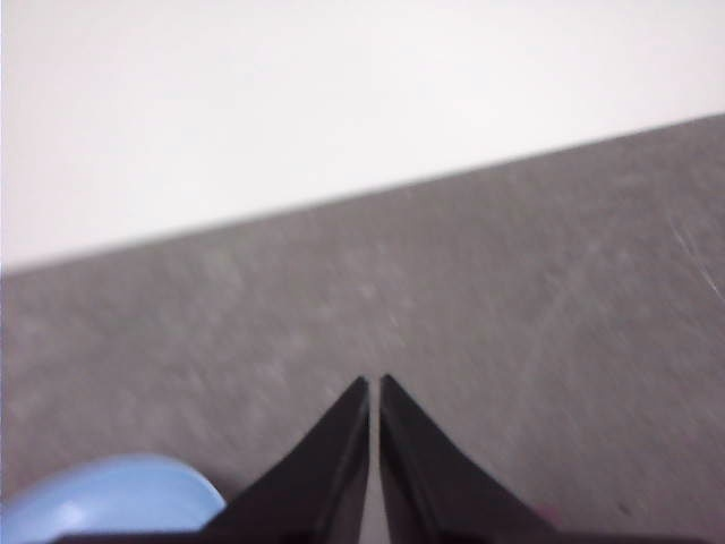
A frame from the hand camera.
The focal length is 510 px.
the blue plate near (108, 499) side-to-side offset relative to the gripper (centimetres; positive means left) = +16.5
the blue plate near (108, 499) along-axis offset from the fingertips (centimetres) = 14.3
